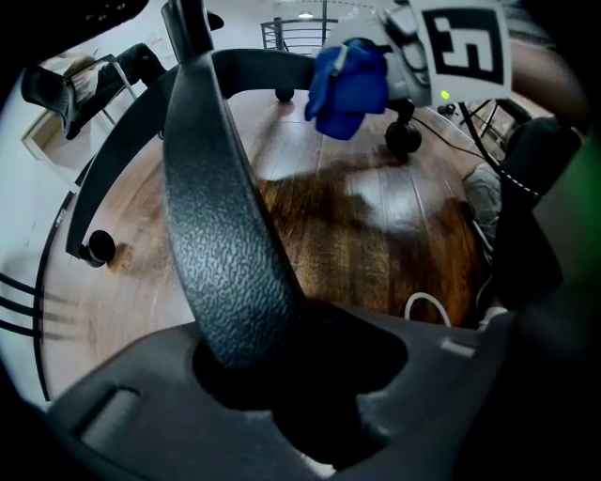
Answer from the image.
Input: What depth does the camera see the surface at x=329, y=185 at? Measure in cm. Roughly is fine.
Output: ~19 cm
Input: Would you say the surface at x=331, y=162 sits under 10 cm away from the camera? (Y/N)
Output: N
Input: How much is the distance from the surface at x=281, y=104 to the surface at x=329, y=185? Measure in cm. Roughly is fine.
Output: ~39 cm
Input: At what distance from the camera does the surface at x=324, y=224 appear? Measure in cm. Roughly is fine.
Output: ~16 cm
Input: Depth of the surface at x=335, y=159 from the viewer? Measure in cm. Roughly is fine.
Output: ~22 cm
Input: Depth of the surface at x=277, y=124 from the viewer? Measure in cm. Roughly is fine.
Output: ~28 cm
